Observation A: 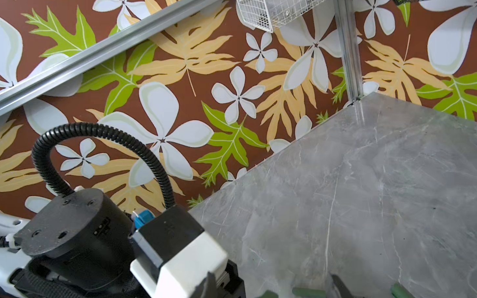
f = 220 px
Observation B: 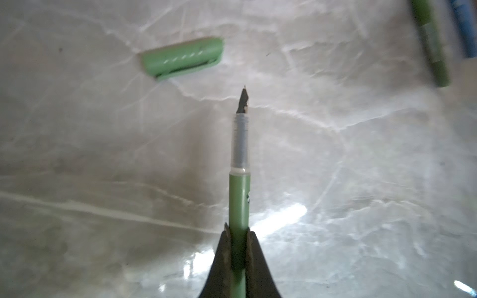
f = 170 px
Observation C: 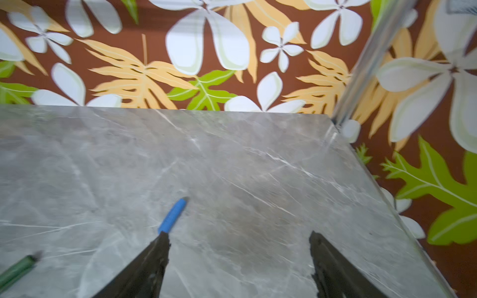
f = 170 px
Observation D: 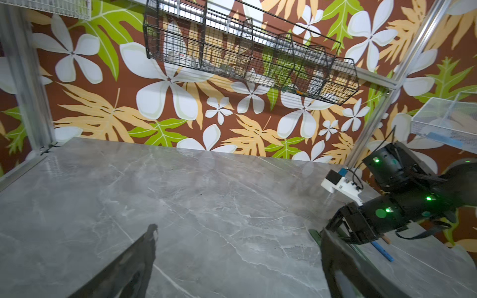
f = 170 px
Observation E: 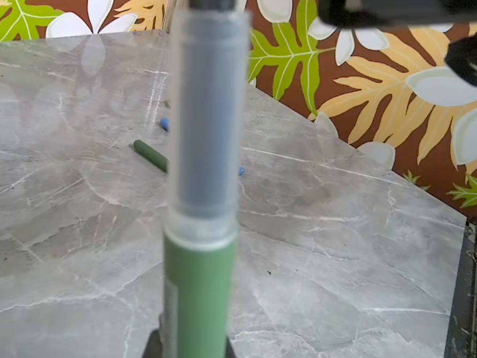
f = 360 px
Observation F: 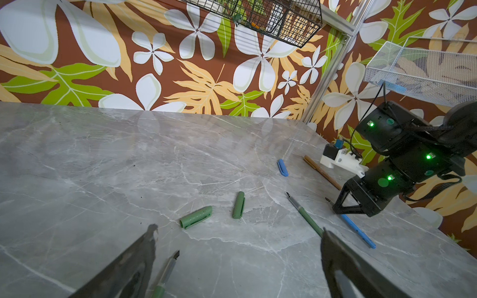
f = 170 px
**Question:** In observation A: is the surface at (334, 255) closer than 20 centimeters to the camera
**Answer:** no

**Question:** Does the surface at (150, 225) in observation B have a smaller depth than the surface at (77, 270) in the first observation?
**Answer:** yes

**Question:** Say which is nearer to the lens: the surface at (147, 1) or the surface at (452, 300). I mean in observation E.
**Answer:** the surface at (452, 300)

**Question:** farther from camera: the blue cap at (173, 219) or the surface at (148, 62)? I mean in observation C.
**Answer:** the surface at (148, 62)

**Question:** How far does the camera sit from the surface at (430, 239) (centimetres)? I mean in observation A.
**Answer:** 30.0 centimeters

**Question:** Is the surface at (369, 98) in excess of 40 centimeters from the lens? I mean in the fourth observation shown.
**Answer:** yes

